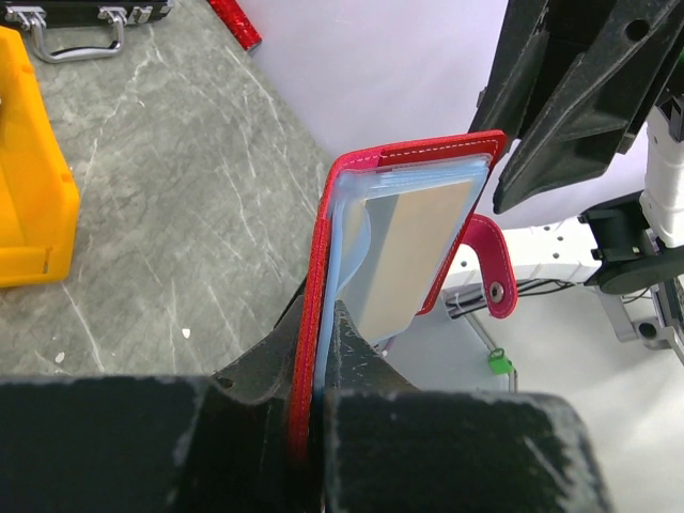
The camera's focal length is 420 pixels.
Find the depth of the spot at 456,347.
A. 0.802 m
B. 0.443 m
A. 0.802 m
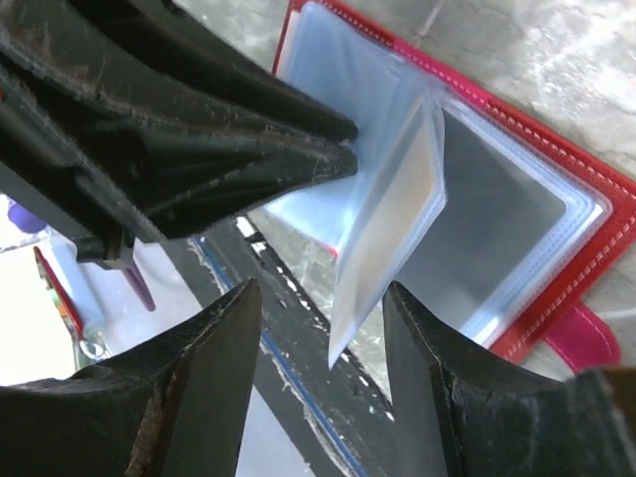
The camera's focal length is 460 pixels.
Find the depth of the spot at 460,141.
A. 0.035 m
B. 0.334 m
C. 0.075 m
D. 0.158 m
D. 0.158 m
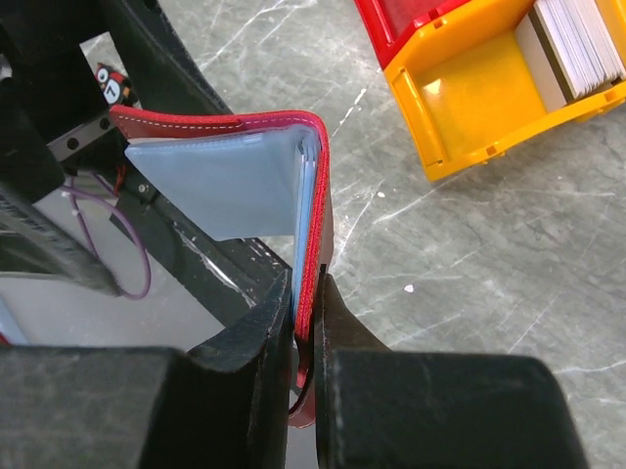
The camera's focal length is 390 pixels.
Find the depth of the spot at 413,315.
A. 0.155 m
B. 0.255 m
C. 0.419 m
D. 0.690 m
C. 0.419 m
